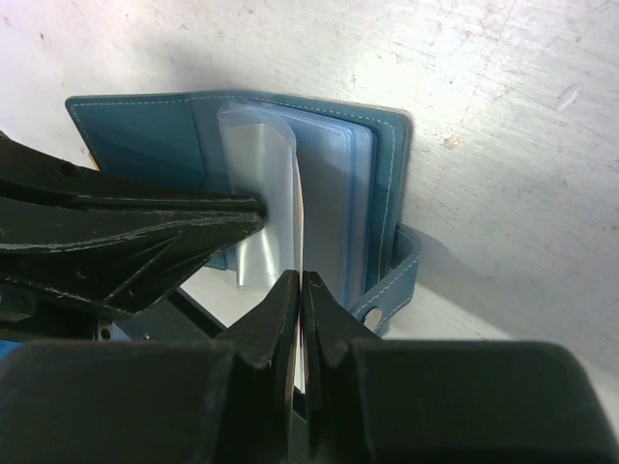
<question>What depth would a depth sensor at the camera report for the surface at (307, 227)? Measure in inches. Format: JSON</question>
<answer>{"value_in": 6.8}</answer>
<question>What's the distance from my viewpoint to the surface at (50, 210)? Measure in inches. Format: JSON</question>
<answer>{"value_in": 5.4}</answer>
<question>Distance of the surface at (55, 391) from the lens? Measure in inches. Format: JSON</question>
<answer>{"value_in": 1.2}</answer>
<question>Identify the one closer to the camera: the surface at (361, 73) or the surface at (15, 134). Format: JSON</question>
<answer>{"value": "surface at (361, 73)"}</answer>
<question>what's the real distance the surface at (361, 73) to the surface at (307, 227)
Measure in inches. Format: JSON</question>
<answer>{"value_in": 2.8}</answer>
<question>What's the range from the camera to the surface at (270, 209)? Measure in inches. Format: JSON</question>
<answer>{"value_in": 7.0}</answer>
